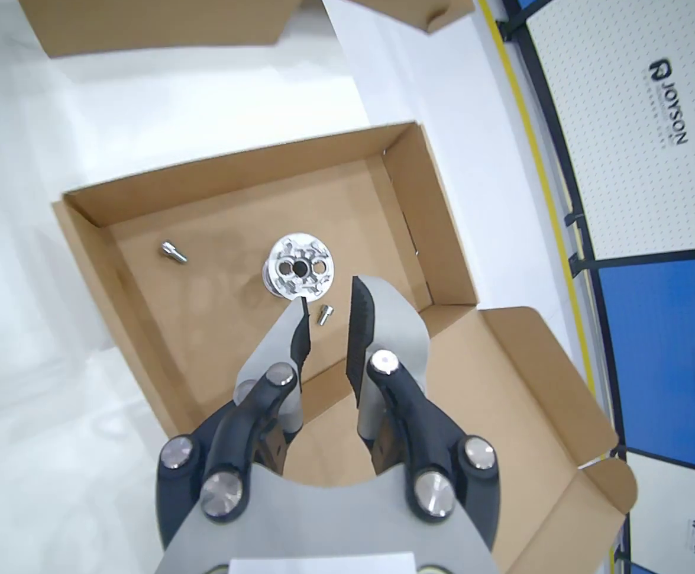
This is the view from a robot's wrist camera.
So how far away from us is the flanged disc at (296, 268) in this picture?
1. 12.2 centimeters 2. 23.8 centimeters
2. 23.8 centimeters
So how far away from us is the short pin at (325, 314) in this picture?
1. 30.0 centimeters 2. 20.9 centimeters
1. 30.0 centimeters
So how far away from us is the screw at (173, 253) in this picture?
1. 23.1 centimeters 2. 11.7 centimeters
1. 23.1 centimeters
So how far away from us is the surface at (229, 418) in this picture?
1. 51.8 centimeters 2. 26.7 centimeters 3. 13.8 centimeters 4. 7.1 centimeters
4. 7.1 centimeters
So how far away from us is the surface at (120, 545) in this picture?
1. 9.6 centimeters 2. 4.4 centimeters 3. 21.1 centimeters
3. 21.1 centimeters
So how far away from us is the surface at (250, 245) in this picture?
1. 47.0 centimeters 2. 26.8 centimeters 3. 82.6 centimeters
2. 26.8 centimeters
